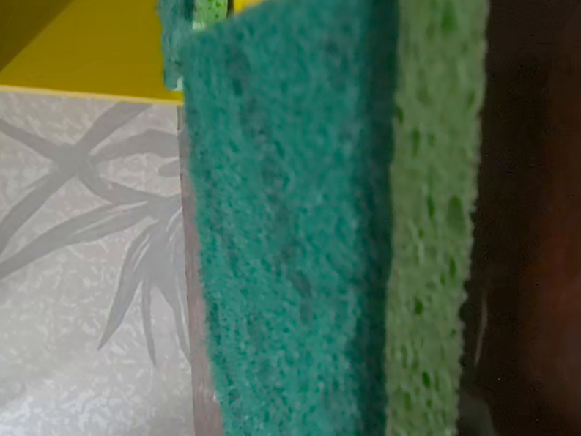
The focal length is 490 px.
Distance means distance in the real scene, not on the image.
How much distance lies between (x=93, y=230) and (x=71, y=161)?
0.080 m

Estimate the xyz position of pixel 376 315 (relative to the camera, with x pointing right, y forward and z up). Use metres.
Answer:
(0.012, 0.065, -0.013)

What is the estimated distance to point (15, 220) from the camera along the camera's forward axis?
65.3 centimetres

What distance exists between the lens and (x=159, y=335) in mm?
701

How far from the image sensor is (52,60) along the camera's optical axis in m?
0.355

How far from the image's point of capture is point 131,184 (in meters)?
0.686

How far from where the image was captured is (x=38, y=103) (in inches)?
25.85

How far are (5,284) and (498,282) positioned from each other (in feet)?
2.243

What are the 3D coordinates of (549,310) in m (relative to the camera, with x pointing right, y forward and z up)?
(0.043, 0.076, -0.014)

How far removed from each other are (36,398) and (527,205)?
0.724 meters

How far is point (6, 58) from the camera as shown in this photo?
34.9cm

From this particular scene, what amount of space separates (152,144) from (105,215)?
103mm

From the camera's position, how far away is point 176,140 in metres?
0.697

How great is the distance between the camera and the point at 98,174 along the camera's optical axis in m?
0.675

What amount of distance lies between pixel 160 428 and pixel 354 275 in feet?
2.380

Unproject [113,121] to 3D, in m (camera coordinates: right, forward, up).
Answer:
(-0.213, 0.678, 0.104)

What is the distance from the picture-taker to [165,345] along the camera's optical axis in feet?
2.309

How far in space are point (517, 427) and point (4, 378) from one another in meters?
0.714
